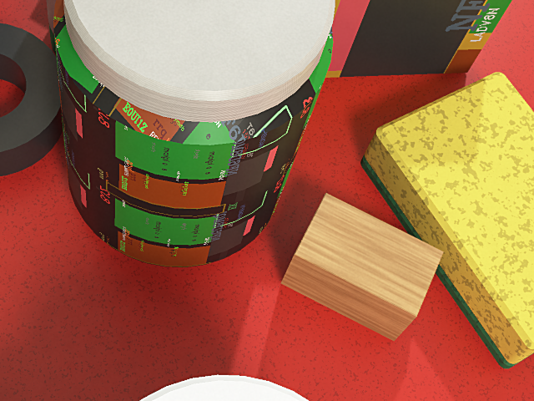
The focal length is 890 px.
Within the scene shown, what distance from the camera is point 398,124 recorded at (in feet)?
1.173

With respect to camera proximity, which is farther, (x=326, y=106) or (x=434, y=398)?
(x=326, y=106)

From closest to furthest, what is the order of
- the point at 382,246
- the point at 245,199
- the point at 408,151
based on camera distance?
the point at 245,199 < the point at 382,246 < the point at 408,151

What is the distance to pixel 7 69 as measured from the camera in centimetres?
36.3

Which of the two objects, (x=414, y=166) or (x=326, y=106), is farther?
(x=326, y=106)

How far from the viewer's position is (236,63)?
248 millimetres

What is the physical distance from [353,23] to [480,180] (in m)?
0.081

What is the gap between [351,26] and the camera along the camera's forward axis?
14.34 inches

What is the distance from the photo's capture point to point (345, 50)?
38.0cm

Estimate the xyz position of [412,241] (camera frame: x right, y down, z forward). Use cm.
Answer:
(5.4, 1.5, 33.4)

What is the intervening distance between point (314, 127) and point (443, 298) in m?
0.091

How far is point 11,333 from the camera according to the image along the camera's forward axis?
1.066 ft

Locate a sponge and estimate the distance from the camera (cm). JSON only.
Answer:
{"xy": [470, 202], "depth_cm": 34.7}

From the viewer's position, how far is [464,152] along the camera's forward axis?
0.357 m

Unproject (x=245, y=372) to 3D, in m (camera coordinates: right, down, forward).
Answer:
(-0.008, 0.064, 0.332)

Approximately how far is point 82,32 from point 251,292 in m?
0.138

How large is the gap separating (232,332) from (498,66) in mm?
182

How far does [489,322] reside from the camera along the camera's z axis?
0.341 metres
